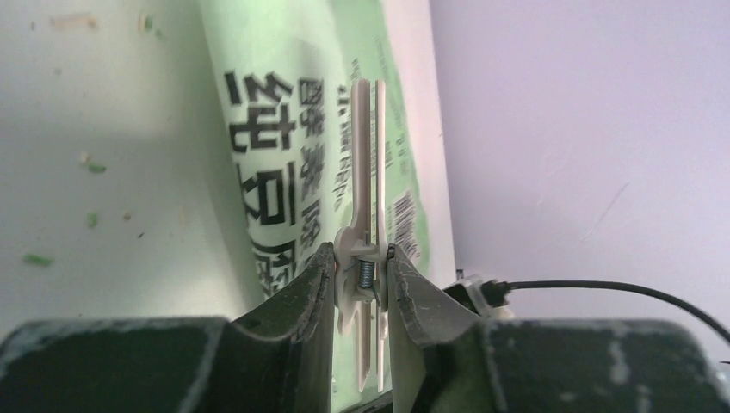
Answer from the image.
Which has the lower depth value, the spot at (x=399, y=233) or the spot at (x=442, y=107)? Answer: The spot at (x=399, y=233).
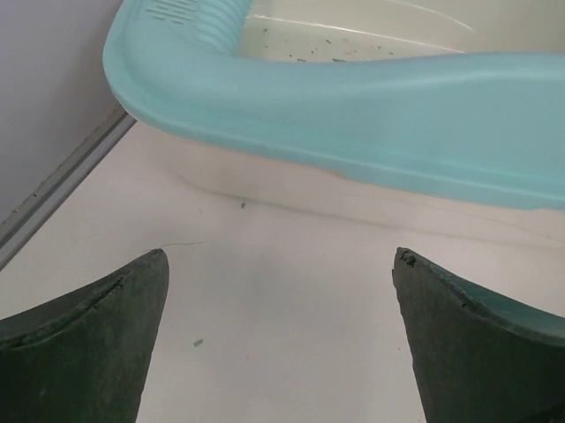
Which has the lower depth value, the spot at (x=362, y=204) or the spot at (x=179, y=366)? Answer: The spot at (x=179, y=366).
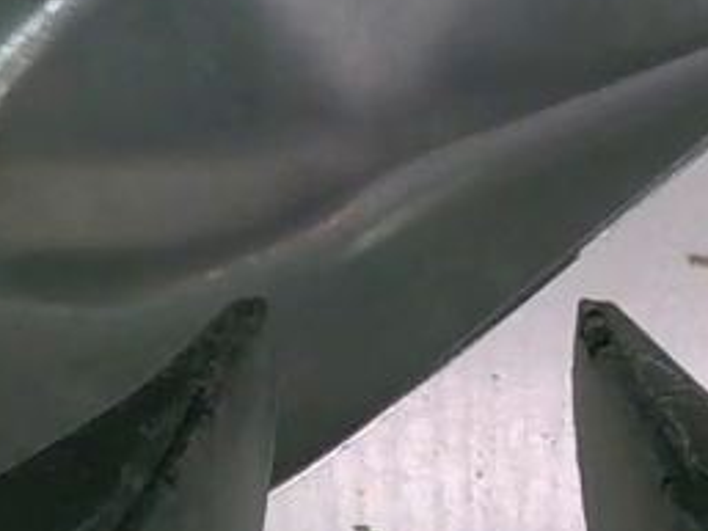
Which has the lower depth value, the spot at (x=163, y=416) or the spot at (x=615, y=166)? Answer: The spot at (x=163, y=416).
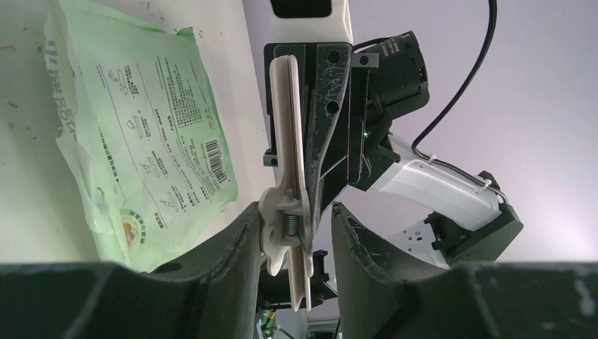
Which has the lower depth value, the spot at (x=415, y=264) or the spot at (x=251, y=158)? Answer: The spot at (x=415, y=264).
